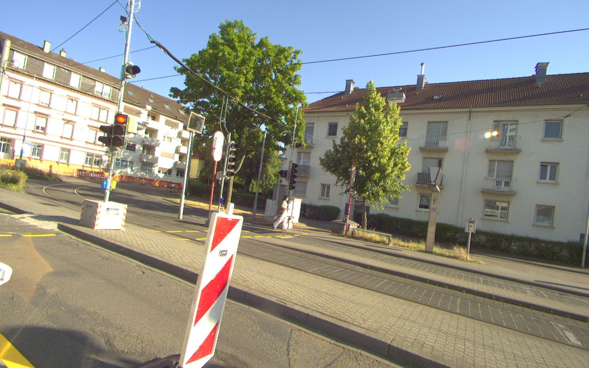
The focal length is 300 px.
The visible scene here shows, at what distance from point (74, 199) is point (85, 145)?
3471 cm

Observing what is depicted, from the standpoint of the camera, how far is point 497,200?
72.8ft

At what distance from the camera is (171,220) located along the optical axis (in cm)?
1214

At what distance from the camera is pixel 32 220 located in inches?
292

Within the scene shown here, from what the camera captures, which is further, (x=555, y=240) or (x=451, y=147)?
(x=451, y=147)

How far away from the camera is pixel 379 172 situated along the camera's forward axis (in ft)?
47.9

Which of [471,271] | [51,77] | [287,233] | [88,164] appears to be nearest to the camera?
[471,271]

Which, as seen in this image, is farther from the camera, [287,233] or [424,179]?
[424,179]

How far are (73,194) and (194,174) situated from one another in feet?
175

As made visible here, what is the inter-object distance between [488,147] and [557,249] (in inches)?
315

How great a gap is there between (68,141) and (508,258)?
50.5 meters

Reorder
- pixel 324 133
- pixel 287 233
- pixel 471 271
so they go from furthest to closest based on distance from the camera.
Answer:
pixel 324 133 → pixel 287 233 → pixel 471 271

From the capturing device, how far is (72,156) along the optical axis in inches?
1652

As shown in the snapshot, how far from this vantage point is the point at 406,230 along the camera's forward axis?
21.4 meters

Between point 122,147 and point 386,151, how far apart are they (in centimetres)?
1103

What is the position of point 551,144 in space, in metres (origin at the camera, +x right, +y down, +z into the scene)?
(17.65, -3.14, 20.91)

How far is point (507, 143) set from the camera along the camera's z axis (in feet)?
72.7

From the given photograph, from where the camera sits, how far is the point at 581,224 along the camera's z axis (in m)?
20.0

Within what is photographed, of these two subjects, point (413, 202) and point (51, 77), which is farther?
point (51, 77)

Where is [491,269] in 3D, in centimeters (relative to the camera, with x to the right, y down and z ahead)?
(707, 268, 1093)

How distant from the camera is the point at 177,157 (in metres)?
55.4

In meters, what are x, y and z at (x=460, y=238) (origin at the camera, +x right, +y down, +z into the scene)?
(10.66, 2.85, 19.59)

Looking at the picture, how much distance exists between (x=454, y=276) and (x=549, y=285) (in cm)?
298
